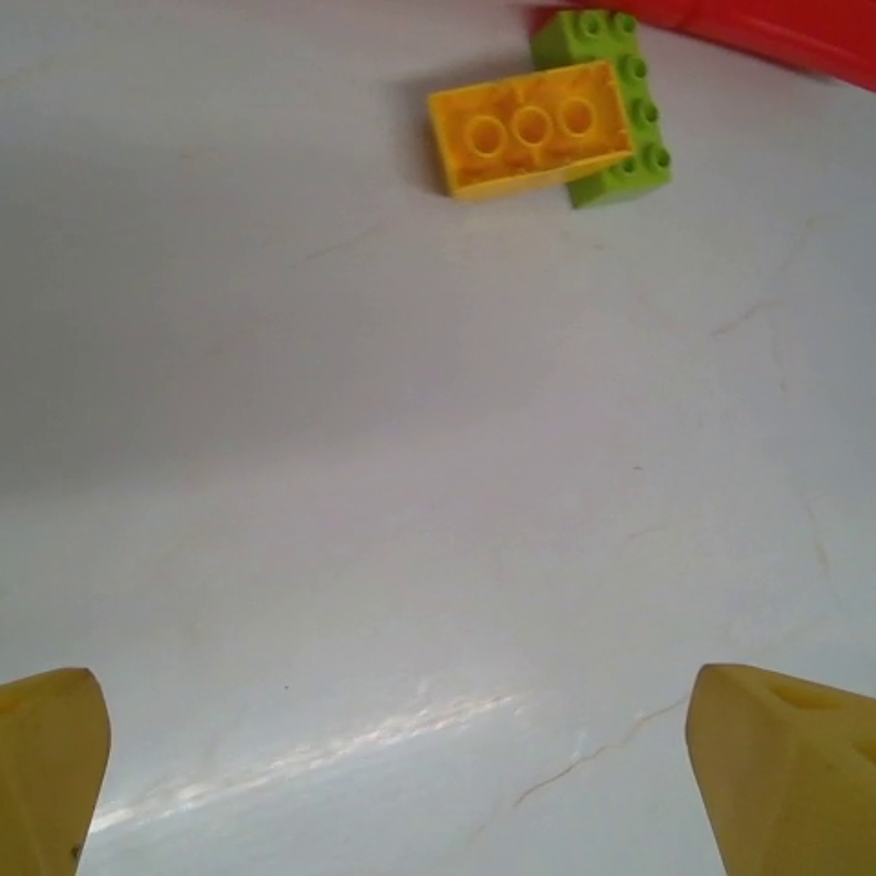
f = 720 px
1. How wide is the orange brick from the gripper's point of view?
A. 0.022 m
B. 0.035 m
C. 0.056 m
B
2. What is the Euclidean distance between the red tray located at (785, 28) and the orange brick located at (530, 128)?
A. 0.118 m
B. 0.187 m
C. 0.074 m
A
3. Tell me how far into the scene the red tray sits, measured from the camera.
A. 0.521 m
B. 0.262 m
B
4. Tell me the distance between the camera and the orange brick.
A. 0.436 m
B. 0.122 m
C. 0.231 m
C
